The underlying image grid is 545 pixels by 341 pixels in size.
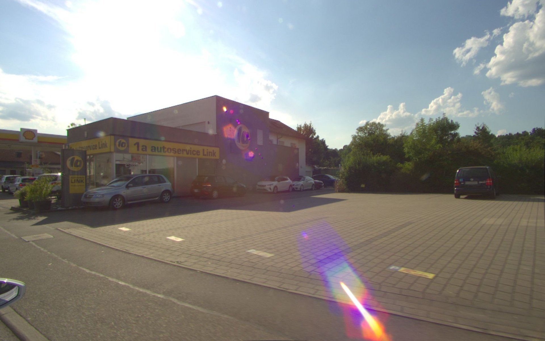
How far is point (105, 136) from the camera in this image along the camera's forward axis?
14496mm

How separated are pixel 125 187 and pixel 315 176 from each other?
86.7 ft

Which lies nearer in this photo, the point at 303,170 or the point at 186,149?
the point at 186,149

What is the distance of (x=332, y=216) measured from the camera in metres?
9.35

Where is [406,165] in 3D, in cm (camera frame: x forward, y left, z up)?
(2593, -1241, 91)

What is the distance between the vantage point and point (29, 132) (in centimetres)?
2584

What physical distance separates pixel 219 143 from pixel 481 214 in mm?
15994

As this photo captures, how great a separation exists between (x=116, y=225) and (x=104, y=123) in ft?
28.5

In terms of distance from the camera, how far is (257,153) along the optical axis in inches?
951

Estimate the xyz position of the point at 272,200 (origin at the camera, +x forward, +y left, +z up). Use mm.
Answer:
(16971, -10, -1444)

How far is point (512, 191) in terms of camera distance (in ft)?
56.0

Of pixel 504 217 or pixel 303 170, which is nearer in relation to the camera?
pixel 504 217

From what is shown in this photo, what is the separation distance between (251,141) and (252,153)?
1.05 meters

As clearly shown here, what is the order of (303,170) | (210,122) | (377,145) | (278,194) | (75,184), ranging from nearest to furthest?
1. (75,184)
2. (210,122)
3. (278,194)
4. (377,145)
5. (303,170)

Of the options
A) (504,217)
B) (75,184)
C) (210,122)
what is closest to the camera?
(504,217)

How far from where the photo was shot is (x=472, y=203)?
12.6 metres

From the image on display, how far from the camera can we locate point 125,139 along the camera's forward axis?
1471 centimetres

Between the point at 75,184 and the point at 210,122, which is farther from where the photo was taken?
the point at 210,122

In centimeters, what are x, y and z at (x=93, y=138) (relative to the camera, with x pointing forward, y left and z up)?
(1526, 981, 195)

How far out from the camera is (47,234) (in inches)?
282

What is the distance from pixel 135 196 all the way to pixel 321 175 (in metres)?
33.9

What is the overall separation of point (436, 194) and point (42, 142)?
34.6m

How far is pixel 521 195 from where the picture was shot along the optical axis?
1651 centimetres
